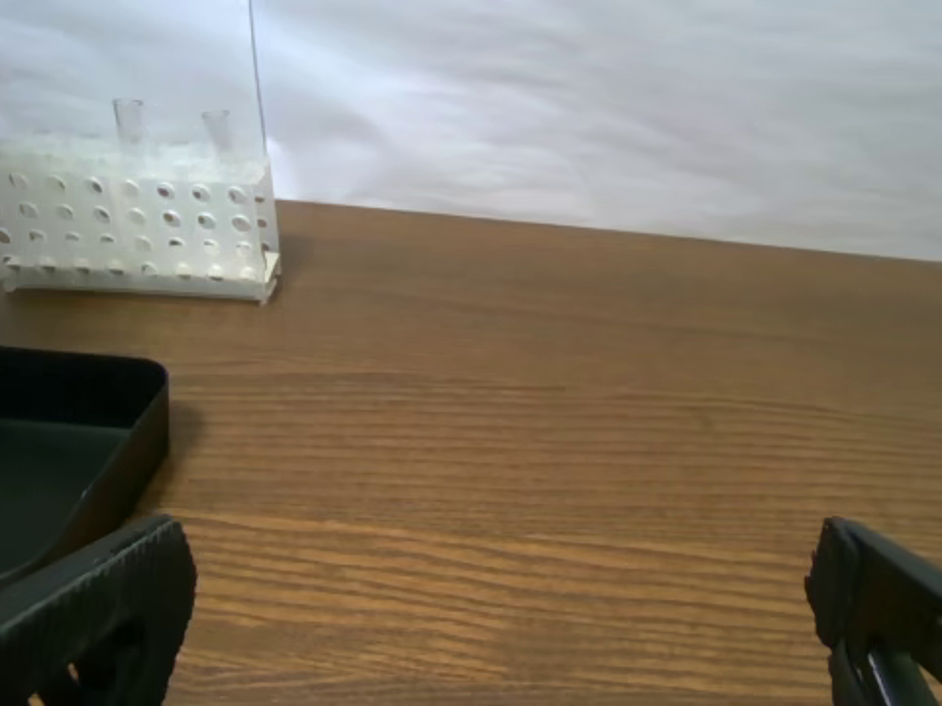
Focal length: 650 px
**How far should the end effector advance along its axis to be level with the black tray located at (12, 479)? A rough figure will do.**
About 0.17 m.

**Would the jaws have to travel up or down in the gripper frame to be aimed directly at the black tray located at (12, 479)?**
Down.

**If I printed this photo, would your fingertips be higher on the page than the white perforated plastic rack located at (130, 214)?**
No.

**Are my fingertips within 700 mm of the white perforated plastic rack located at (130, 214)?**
Yes.

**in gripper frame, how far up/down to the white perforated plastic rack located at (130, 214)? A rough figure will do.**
0.04 m down.

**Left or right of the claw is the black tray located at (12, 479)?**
Left.

